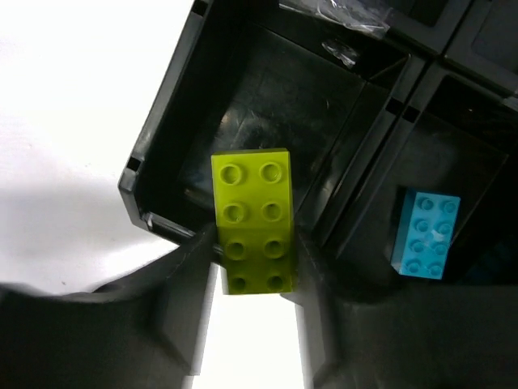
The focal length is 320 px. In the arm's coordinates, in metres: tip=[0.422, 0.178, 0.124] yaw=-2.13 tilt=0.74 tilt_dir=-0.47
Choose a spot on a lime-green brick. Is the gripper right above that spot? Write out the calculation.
Lime-green brick: pixel (252, 180)
Spot straight below the gripper: (254, 232)
Gap right in the picture ≈ 0.001 m
Gap up in the picture ≈ 0.025 m
Picture right, in the arm's axes = (cos(yaw), sin(yaw)) = (cos(-2.13), sin(-2.13)) = (-0.531, -0.848)
Picture up, in the arm's axes = (-sin(yaw), cos(yaw)) = (0.848, -0.531)
Move = gap right × picture right + gap up × picture up = 0.001 × (-0.531, -0.848) + 0.025 × (0.848, -0.531) = (0.021, -0.014) m
New position = tip + move = (0.422, 0.178) + (0.021, -0.014) = (0.443, 0.164) m
Distance to move = √(0.021² + (-0.014)²) = 0.025 m
Lined up (within 0.02 m)? 0.025 ≥ 0.02, so no
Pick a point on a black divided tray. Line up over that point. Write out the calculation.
Black divided tray: pixel (252, 81)
Spot straight below the gripper: (254, 232)
Gap right in the picture ≈ -0.013 m
Gap up in the picture ≈ 0.089 m
Picture right, in the arm's axes = (cos(yaw), sin(yaw)) = (cos(-2.13), sin(-2.13)) = (-0.531, -0.848)
Picture up, in the arm's axes = (-sin(yaw), cos(yaw)) = (0.848, -0.531)
Move = gap right × picture right + gap up × picture up = -0.013 × (-0.531, -0.848) + 0.089 × (0.848, -0.531) = (0.082, -0.036) m
New position = tip + move = (0.422, 0.178) + (0.082, -0.036) = (0.504, 0.142) m
Distance to move = √(0.082² + (-0.036)²) = 0.090 m
Lined up before the move (within 0.02 m)? 0.090 ≥ 0.02, so no
